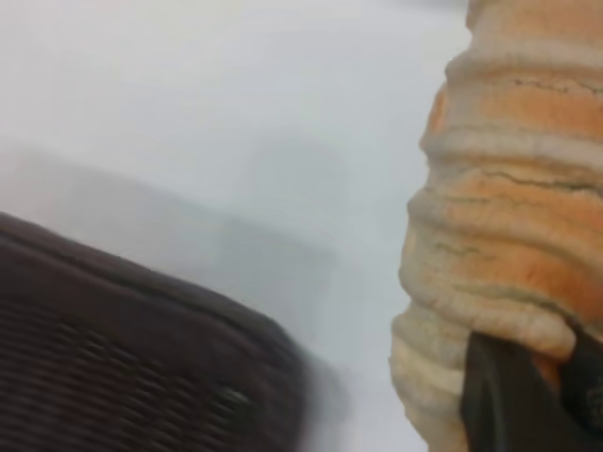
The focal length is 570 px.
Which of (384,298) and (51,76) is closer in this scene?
(384,298)

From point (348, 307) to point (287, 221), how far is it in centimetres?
6.9

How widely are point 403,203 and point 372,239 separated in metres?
0.031

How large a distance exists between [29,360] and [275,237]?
0.163 metres

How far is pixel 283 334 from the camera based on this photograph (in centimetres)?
34.0

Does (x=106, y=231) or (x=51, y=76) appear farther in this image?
(x=51, y=76)

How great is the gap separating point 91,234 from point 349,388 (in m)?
0.198

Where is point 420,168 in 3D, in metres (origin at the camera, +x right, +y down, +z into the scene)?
(0.079, -0.040, 0.367)

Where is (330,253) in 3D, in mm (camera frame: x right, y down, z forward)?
(21, 14, 356)

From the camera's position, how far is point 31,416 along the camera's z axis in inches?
12.90

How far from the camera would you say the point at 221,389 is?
31.9cm

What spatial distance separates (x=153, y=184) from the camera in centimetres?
39.5

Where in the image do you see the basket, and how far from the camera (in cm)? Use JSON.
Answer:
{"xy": [141, 368], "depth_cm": 33.2}

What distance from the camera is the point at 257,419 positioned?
1.024 ft

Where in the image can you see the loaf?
(509, 216)

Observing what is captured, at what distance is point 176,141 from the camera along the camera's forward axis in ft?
1.331

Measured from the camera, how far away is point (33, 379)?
33.7 cm

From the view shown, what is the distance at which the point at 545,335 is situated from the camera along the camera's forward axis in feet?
0.323

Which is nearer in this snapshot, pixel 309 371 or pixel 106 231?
pixel 309 371
